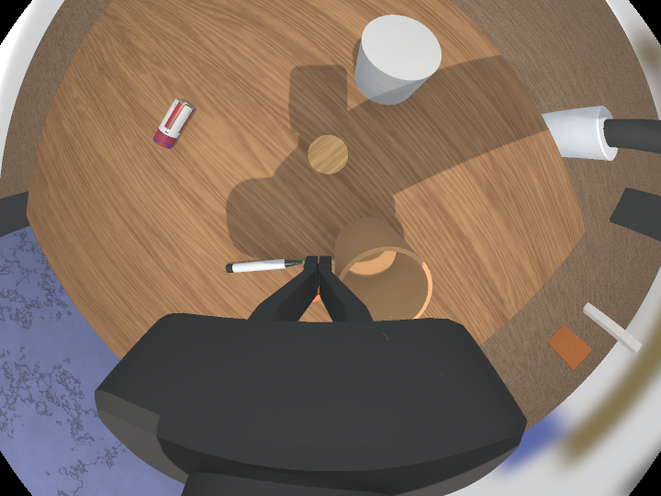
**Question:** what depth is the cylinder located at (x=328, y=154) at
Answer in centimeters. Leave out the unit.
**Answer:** 18.6

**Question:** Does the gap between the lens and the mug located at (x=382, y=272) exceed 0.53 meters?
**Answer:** Nope

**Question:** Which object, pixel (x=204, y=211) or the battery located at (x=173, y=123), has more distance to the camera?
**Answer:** pixel (x=204, y=211)

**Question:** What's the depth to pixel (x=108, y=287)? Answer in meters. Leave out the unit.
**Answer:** 0.276

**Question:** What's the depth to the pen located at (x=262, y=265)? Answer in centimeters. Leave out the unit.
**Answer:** 24.4

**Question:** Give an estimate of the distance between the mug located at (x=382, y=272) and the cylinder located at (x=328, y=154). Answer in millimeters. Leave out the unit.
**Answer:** 132

